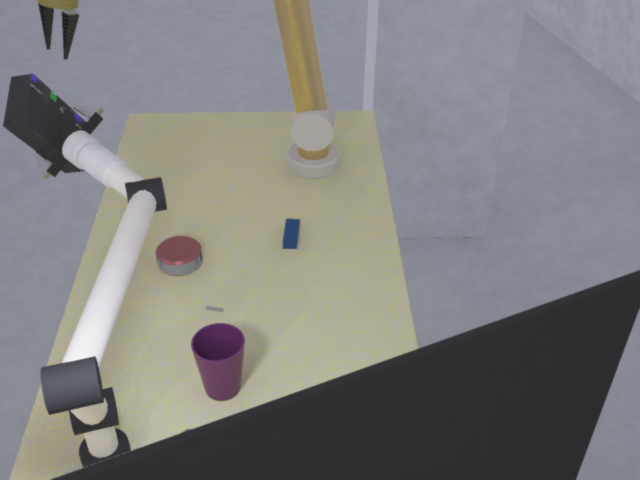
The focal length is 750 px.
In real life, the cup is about 0.4 ft long.
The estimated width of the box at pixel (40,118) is 0.4 ft.
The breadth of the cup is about 0.2 ft.
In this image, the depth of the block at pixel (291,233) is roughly 4.8 ft.
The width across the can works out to 0.3 ft.
